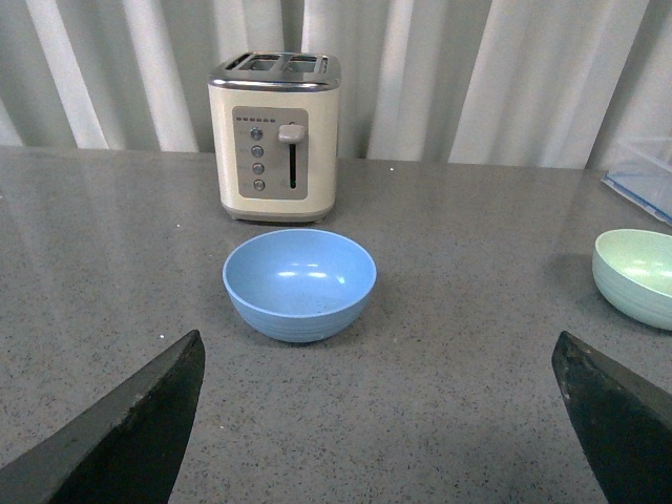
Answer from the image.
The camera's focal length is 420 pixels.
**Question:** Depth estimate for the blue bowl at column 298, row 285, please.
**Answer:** 42.9 cm

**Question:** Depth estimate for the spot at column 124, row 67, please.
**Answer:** 71.7 cm

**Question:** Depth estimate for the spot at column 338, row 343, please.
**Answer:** 37.0 cm

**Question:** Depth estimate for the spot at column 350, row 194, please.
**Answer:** 64.8 cm

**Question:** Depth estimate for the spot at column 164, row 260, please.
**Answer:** 47.2 cm

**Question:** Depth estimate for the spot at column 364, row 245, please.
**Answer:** 51.7 cm

